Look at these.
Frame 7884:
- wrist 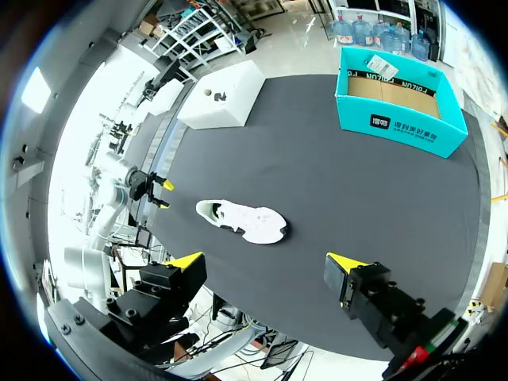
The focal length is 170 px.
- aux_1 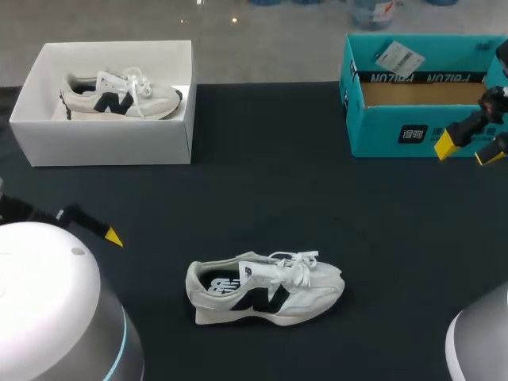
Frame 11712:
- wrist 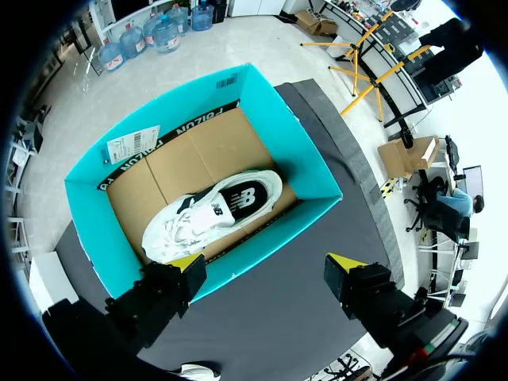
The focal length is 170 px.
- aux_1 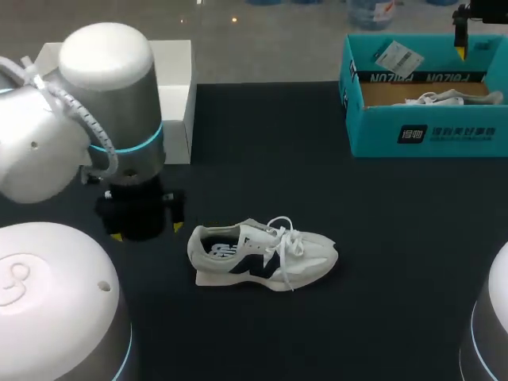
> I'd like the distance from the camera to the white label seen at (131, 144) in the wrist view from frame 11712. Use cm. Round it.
23 centimetres
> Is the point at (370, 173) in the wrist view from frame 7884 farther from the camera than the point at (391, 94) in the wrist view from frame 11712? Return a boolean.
false
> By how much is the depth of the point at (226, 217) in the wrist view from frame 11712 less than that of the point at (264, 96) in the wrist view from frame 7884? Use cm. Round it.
42 centimetres
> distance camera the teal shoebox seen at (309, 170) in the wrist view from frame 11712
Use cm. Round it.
28 centimetres
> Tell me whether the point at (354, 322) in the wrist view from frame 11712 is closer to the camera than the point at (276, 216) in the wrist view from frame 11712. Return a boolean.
false
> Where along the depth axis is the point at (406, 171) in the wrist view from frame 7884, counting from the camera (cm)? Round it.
35 centimetres
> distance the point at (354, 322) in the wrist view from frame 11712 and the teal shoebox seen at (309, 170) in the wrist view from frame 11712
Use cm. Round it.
59 centimetres
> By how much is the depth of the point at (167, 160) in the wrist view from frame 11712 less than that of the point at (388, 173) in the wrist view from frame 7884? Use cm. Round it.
6 centimetres
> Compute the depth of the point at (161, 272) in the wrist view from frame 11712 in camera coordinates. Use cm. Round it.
6 centimetres
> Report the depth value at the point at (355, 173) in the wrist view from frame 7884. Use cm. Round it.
43 centimetres
